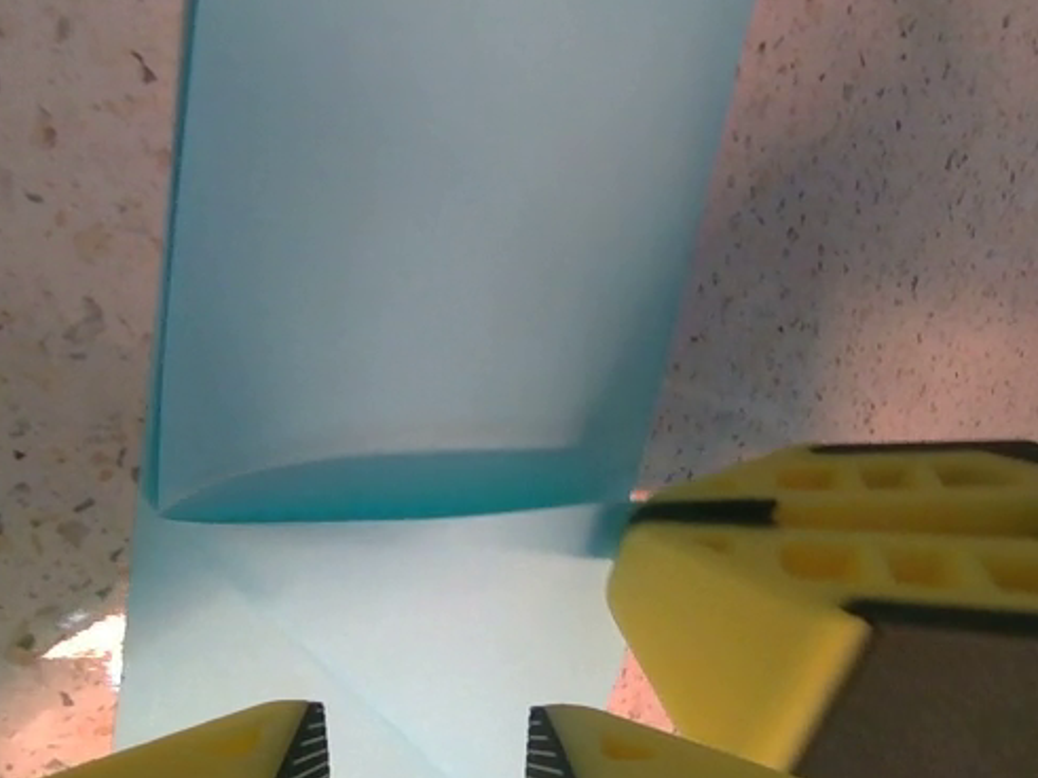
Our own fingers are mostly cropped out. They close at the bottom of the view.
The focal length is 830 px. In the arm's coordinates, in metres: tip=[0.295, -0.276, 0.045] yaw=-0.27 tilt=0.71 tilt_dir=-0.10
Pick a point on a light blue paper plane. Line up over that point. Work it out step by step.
Light blue paper plane: at (447, 134)
Spot straight below the gripper: (272, 612)
Error right in the picture: about 0.031 m
Error up in the picture: about 0.065 m
Picture right, in the arm's axes = (cos(yaw), sin(yaw)) = (cos(-0.27), sin(-0.27)) = (0.964, -0.267)
Picture up, in the arm's axes = (-sin(yaw), cos(yaw)) = (0.267, 0.964)
Move = error right * picture right + error up * picture up = 0.031 * (0.964, -0.267) + 0.065 * (0.267, 0.964) = (0.047, 0.054) m
Goal = tip + move = (0.295, -0.276) + (0.047, 0.054) = (0.342, -0.222) m
Length of the move = sqrt(0.047^2 + 0.054^2) = 0.072 m
Lined up to begin with (within 0.02 m)? 0.072 >= 0.02, so no
